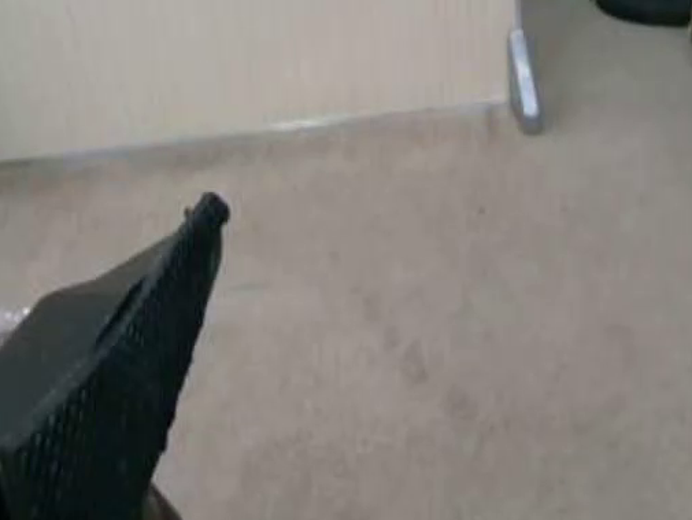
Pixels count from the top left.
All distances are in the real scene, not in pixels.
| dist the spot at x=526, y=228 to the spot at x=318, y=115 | 51.7 centimetres |
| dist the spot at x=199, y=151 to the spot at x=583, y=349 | 82.0 centimetres |
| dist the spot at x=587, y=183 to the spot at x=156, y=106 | 80.0 centimetres |
